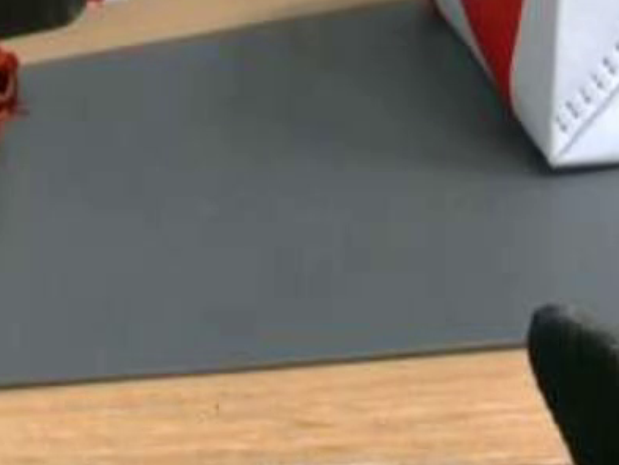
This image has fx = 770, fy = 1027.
Point (377, 49) has a depth from the camera of 47 centimetres.
Looking through the camera, point (572, 10) is about 26 centimetres away.
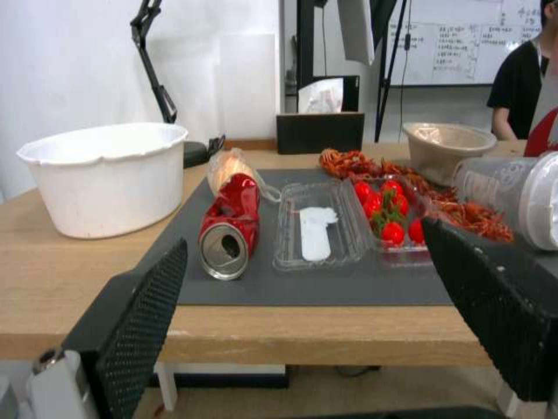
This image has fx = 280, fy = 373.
Point (161, 187) has a depth from the camera of 43 centimetres.
Looking through the camera, point (247, 249) is about 30 centimetres away.
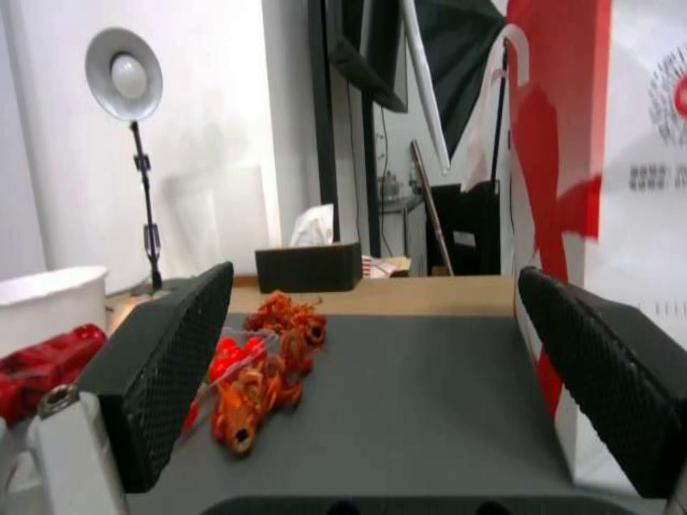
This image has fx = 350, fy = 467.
Point (207, 396) has a depth from the camera of 38 centimetres.
Looking through the camera, point (96, 190) is about 114 centimetres away.
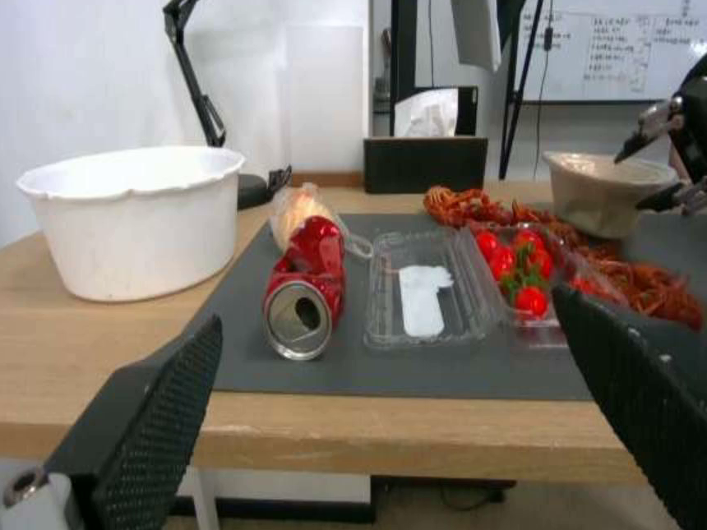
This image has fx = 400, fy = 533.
Point (319, 329) has a depth from the camera of 31 centimetres.
Looking through the camera, point (491, 237) is about 47 centimetres away.
